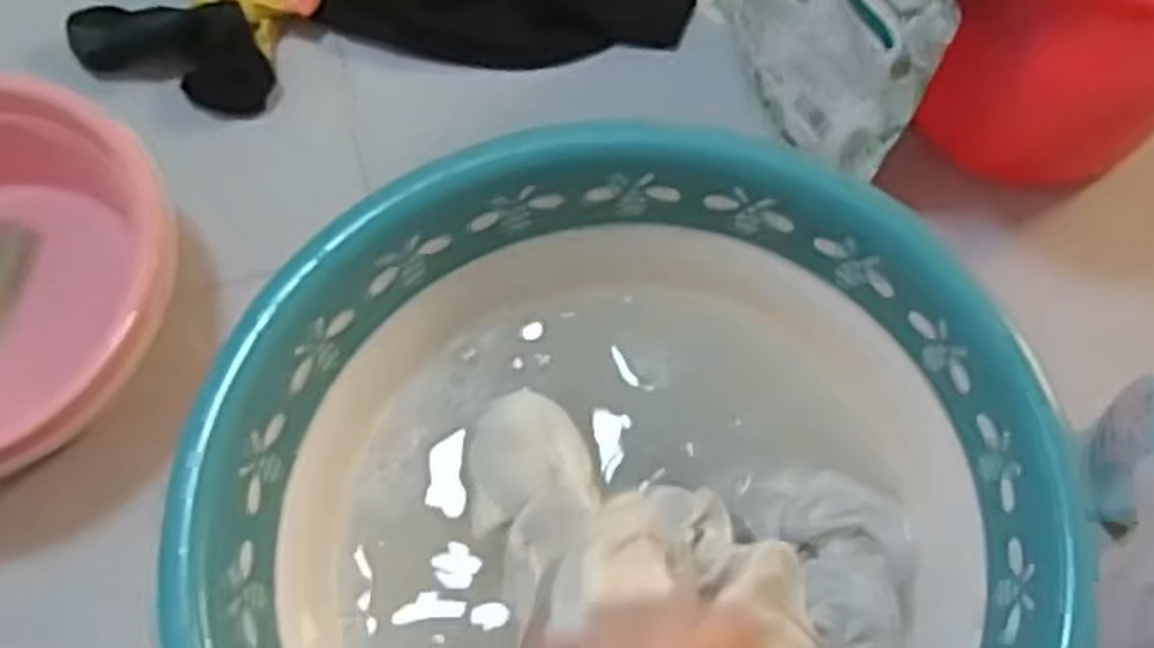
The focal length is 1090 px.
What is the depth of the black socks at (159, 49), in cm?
93.1
